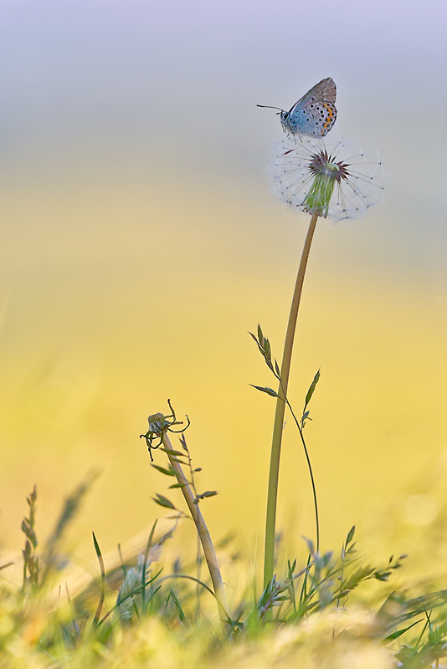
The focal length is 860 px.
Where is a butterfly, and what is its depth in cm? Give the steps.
Pixel: (311, 111)
Endpoints: (285, 131), (336, 91)
Apparent size = sqrt((336 - 285)^2 + (131 - 91)^2) = 65 px
True size: about 2.1 cm
Depth = focal length * true size / apparent size = 860 * 2.1 / 65 = 27.8 cm
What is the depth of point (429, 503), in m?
0.184
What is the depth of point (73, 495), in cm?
20.6
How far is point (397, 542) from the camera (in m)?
0.182
